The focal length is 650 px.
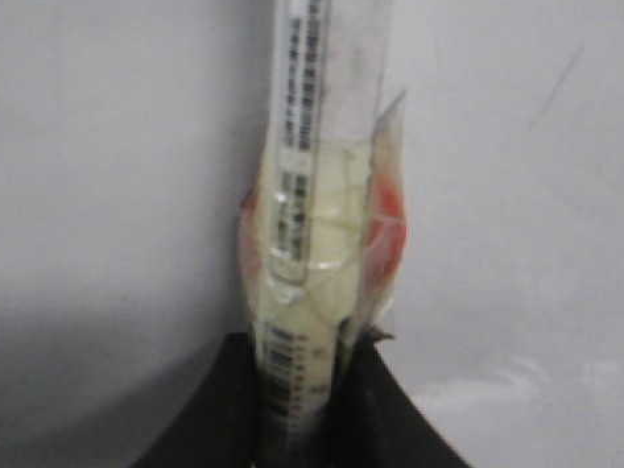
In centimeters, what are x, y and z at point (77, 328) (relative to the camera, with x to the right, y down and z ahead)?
(-4.5, 1.8, 12.5)

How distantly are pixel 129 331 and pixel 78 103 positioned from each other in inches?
1.79

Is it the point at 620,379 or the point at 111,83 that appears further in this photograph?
the point at 620,379

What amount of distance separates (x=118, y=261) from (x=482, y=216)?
0.069 metres

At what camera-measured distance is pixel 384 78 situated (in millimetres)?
111

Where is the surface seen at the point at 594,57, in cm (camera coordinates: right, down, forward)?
(5.0, -3.1, 11.5)

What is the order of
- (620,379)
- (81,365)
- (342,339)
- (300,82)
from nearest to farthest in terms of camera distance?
1. (300,82)
2. (342,339)
3. (81,365)
4. (620,379)

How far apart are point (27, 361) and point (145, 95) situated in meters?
0.058

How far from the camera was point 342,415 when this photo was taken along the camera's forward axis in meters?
0.102

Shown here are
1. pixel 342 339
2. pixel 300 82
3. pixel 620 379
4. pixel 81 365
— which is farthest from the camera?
pixel 620 379

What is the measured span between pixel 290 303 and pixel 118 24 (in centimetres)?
5.2

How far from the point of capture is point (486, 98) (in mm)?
116

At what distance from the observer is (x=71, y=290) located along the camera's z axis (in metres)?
0.121

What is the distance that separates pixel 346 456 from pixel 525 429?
2.79 inches

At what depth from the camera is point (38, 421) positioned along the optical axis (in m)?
0.133

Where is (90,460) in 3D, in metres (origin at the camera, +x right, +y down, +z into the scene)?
(-0.047, 0.047, 0.140)

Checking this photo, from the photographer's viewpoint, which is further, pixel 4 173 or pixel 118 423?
pixel 118 423

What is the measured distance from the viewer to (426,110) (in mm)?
115

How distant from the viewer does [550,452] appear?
0.519 ft

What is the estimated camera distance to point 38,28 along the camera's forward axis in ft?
0.330

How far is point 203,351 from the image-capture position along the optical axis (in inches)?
5.17

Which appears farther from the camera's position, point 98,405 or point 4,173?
point 98,405

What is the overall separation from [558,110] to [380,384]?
0.199 ft
